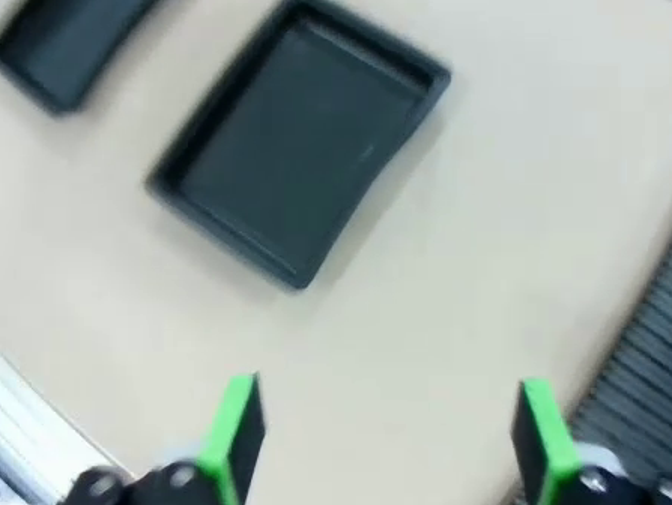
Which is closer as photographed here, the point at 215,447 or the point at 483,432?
the point at 215,447

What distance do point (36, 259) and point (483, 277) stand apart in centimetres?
35.5

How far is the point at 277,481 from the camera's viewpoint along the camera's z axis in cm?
37.0

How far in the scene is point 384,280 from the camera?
1.228 ft

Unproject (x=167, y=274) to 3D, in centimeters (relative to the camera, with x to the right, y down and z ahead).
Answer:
(-12.6, 1.6, 38.9)

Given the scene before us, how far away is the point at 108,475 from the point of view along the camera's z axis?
97 millimetres

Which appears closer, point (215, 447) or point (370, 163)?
point (215, 447)

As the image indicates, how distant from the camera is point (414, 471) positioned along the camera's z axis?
36.2cm

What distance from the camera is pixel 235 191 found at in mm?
386

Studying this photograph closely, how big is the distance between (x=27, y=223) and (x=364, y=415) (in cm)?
31.6

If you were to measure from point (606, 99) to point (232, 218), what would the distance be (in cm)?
30.0

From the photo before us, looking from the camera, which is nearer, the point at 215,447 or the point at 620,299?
the point at 215,447

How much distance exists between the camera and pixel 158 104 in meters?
0.40

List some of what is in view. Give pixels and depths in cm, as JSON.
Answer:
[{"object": "tray", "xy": [298, 157], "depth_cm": 38.4}]

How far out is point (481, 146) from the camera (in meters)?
0.38

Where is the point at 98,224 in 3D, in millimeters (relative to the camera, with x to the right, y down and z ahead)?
(-188, -21, 398)

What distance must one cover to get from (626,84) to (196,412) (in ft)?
1.37

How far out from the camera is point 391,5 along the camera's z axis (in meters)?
0.39
